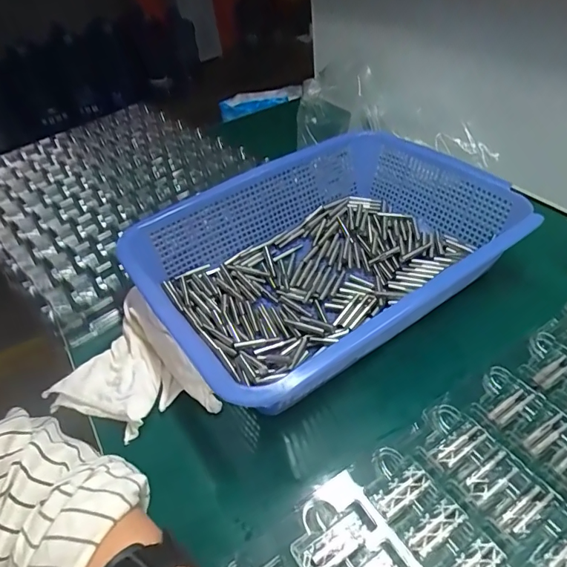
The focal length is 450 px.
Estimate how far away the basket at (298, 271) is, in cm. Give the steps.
Opposite edges: (204, 381), (503, 180)
True size ≈ 37.4 cm
Apparent size = √((503 − 204)² + (381 − 180)²) = 360 px
Distance = focal length × true size / apparent size = 450 × 37.4 / 360 = 46.8 cm
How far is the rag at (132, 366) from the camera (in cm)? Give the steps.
Opposite edges: (129, 291), (218, 413)
True size ≈ 13.3 cm
Apparent size = √((218 − 129)² + (413 − 291)²) = 151 px
Distance = focal length × true size / apparent size = 450 × 13.3 / 151 = 39.6 cm
